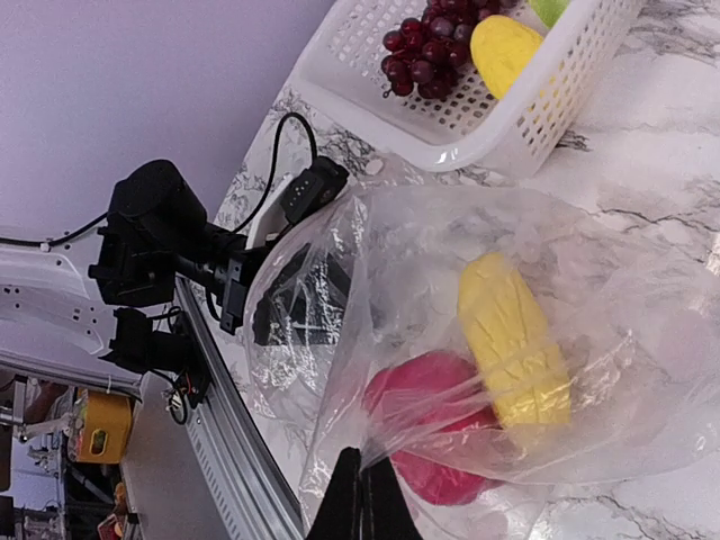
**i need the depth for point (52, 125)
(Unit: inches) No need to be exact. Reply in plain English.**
It's about 20in away.

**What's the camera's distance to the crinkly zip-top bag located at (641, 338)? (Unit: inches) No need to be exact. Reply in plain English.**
Approximately 7in.

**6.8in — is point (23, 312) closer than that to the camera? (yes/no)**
no

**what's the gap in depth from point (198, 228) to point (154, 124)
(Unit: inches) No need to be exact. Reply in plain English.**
12in more distance.

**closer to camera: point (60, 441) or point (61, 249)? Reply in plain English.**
The closer one is point (61, 249).

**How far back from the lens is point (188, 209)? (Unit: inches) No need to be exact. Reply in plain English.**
It's 11in away.

